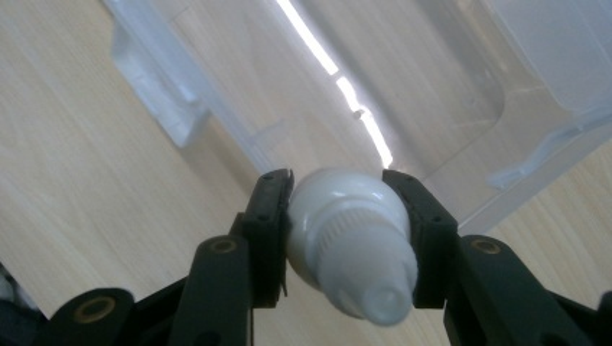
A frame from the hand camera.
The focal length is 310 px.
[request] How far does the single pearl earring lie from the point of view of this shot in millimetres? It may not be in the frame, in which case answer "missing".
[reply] missing
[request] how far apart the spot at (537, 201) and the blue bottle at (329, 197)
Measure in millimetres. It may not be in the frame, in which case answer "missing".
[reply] missing
